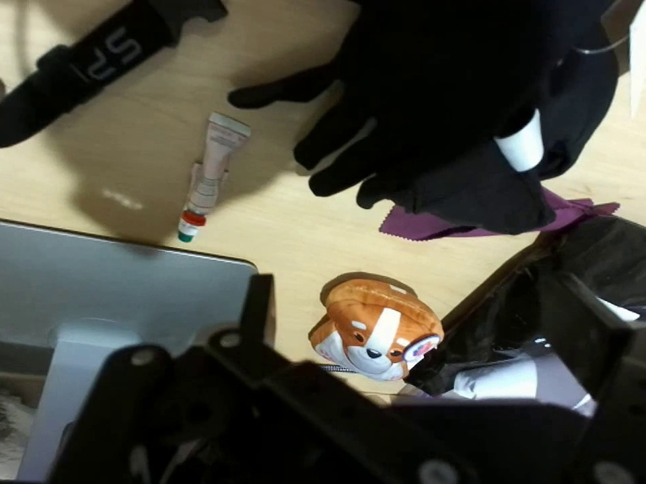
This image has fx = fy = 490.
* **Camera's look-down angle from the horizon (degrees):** 45°
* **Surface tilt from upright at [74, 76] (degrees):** 85°
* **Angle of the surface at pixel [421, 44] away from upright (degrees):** 49°
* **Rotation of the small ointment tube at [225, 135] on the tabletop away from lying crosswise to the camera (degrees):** 58°
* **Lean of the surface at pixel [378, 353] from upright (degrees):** 76°
